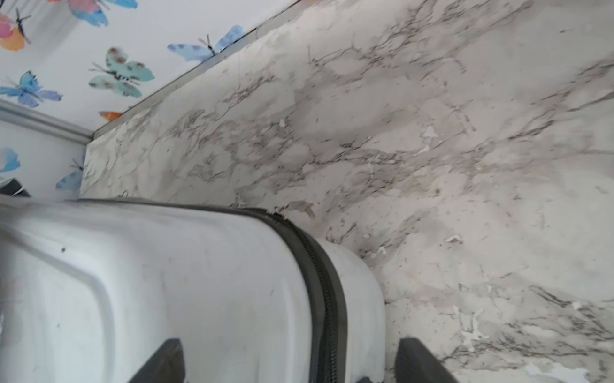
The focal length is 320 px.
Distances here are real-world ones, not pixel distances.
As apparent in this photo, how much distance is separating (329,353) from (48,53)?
25.25 inches

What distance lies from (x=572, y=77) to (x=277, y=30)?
334 millimetres

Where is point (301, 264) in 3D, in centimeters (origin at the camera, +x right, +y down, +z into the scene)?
(-0.4, 4.0, 18.8)

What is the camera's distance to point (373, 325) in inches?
10.12

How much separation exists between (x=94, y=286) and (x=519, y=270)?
0.278 meters

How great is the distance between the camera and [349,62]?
36.4cm

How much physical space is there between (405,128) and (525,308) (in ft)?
0.542

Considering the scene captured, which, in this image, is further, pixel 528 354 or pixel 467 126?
pixel 467 126

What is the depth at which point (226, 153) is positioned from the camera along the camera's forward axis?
1.470ft

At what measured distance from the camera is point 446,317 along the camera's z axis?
269 mm

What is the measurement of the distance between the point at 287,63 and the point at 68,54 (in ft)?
1.327

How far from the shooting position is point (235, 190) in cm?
42.3

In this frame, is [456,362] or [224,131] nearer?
[456,362]

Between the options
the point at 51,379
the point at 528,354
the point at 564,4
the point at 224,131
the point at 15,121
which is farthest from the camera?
the point at 15,121

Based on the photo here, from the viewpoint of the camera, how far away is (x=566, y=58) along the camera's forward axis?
0.850 ft

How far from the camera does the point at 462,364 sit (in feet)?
0.846

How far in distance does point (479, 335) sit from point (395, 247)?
0.086 metres

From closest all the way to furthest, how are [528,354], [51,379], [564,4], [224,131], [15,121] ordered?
[51,379] < [528,354] < [564,4] < [224,131] < [15,121]

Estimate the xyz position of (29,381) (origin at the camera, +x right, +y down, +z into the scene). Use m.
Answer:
(-0.143, 0.091, 0.154)

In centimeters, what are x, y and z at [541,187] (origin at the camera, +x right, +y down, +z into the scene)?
(17.5, -0.3, 25.3)

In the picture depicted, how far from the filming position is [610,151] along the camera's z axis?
0.237m

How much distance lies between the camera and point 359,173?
332mm

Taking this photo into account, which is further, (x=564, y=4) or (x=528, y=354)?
(x=564, y=4)
